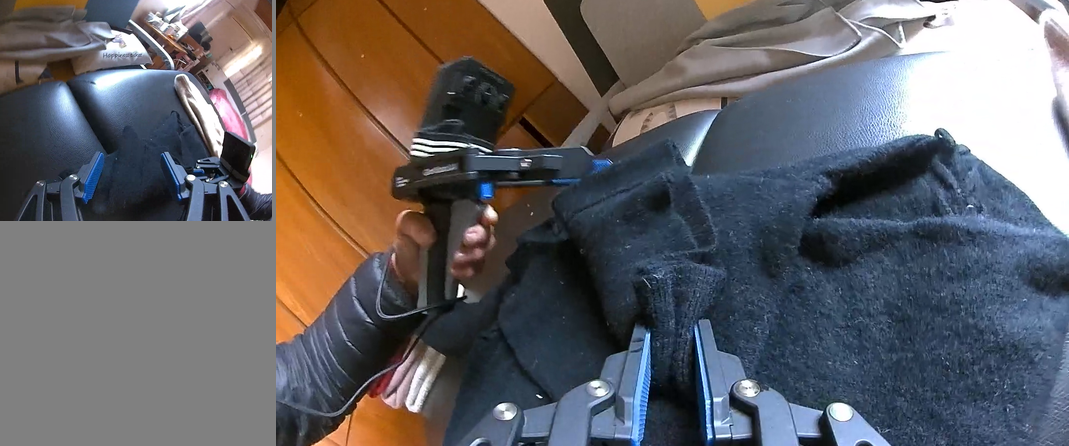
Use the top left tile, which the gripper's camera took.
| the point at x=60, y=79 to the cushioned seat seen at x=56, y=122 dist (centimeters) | 32 |
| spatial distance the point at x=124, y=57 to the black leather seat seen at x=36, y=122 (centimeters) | 54 |
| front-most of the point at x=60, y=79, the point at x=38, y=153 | point at x=38, y=153 |
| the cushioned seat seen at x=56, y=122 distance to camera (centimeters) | 14 |
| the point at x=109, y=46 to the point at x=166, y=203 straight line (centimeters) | 58 |
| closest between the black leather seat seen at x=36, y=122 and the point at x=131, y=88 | black leather seat seen at x=36, y=122 |
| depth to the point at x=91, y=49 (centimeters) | 39 |
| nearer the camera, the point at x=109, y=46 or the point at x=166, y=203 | point at x=166, y=203 |
